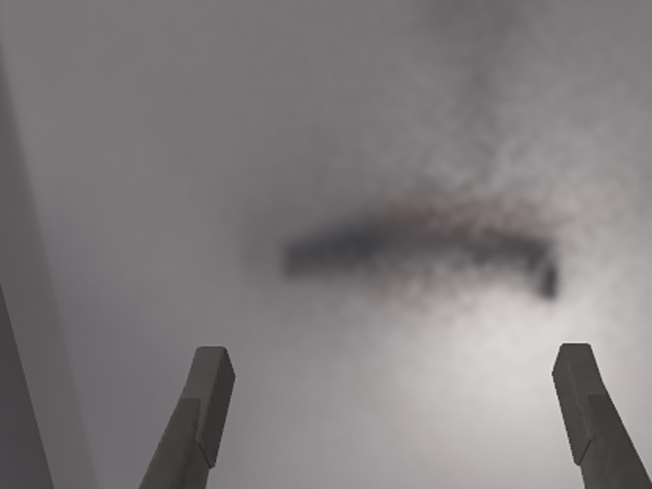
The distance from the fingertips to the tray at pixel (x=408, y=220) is 34 mm.
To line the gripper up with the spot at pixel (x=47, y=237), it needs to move 93 mm to the left.
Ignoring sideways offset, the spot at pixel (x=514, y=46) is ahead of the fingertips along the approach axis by 41 mm.
